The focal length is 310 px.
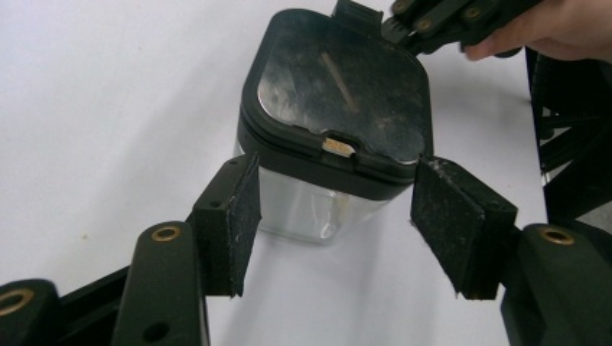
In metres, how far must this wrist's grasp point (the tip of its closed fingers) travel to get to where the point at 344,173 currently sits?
0.007

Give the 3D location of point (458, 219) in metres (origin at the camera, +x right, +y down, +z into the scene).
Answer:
(0.037, 0.011, 0.076)

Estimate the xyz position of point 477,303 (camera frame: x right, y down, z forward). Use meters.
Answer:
(0.105, 0.080, 0.192)

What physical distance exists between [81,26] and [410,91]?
0.710 feet

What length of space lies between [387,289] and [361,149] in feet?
0.337

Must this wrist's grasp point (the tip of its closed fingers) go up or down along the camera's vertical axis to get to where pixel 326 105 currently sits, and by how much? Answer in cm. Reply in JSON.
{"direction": "up", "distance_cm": 2.8}

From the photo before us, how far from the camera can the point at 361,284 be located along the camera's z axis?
17.7 centimetres

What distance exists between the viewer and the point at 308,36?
0.453 feet

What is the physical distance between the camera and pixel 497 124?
0.918 feet

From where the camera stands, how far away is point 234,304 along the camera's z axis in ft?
0.504

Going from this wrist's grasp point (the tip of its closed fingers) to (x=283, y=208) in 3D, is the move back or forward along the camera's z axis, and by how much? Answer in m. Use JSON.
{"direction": "forward", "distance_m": 0.039}

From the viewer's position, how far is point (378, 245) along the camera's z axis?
19.1cm

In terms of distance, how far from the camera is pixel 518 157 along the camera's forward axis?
0.267 meters

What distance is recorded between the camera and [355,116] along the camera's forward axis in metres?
0.122

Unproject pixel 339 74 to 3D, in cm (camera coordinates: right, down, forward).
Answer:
(1.4, -4.2, 13.2)

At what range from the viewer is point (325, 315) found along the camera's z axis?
0.163 metres

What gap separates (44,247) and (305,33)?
0.504 ft

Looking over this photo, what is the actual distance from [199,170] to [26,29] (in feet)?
0.471

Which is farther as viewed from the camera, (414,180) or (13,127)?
(13,127)

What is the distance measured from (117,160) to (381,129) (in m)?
0.142

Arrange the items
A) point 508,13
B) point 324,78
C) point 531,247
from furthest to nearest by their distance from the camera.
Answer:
point 508,13 > point 324,78 > point 531,247

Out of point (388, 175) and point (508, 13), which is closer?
point (388, 175)

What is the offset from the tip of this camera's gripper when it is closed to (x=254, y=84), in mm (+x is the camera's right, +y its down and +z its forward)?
(-29, -35, 6)

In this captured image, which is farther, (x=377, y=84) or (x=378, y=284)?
(x=378, y=284)

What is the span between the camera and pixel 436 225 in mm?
86

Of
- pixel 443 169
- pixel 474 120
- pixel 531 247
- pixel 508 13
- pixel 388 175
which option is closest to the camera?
pixel 531 247

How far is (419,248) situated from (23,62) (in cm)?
26.4
